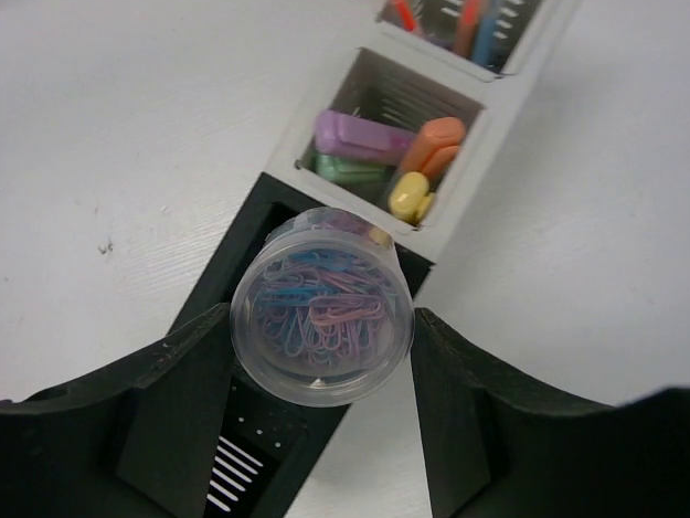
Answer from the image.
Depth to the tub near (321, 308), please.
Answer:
About 5.8 inches.
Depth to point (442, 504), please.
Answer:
About 4.0 inches.
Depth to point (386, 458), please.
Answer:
About 13.5 inches.
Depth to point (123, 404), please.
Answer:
About 2.8 inches.
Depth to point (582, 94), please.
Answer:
About 13.7 inches.
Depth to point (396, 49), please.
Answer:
About 9.2 inches.
